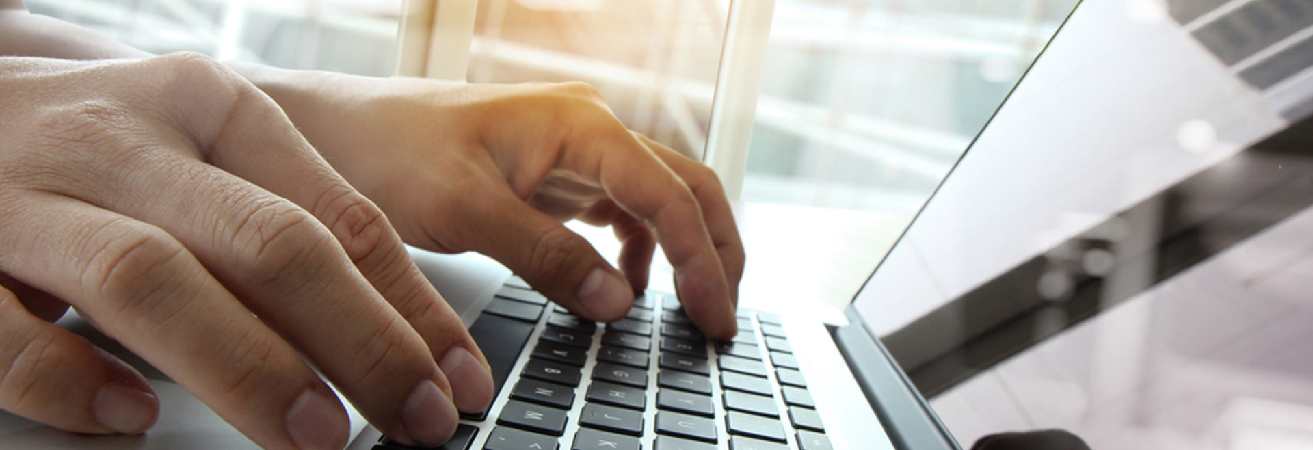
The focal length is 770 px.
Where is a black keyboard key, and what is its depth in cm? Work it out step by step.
Position in the image: (499, 345)
Edges: (481, 418), (500, 316)
Span in pixels = √((500 - 481)² + (418 - 316)²) = 104 px
True span ≈ 3.2 cm
Depth = focal length × true span / span in pixels = 770 × 3.2 / 104 = 23.7 cm
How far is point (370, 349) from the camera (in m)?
0.169
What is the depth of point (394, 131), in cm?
28.8
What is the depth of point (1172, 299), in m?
0.182
